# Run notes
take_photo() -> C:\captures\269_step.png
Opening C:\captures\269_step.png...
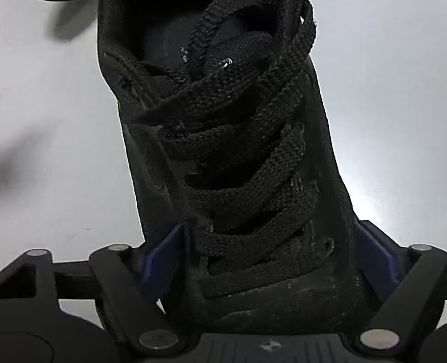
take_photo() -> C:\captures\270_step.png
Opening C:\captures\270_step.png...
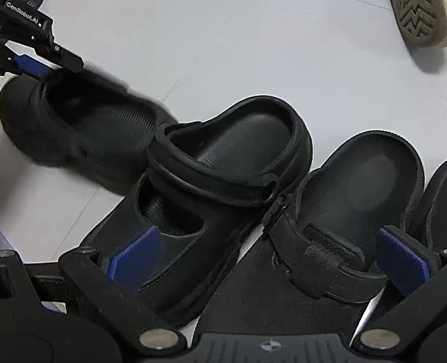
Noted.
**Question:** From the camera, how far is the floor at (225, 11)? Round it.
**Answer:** 19 in

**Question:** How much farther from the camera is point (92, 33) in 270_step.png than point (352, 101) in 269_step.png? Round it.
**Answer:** 12 in

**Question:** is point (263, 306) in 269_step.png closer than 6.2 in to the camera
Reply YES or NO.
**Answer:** YES

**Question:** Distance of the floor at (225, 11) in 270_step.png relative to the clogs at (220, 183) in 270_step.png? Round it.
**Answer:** 13 in

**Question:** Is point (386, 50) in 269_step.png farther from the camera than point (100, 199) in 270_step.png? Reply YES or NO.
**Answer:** NO

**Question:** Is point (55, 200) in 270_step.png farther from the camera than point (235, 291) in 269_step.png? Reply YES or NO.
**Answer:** YES

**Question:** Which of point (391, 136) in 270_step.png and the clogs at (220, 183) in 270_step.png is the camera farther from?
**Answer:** point (391, 136) in 270_step.png

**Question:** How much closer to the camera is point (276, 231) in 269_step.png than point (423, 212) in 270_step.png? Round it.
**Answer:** 7 in

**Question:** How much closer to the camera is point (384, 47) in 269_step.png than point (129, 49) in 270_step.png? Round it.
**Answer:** 11 in

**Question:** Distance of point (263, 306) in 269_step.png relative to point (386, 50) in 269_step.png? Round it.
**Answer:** 8 in

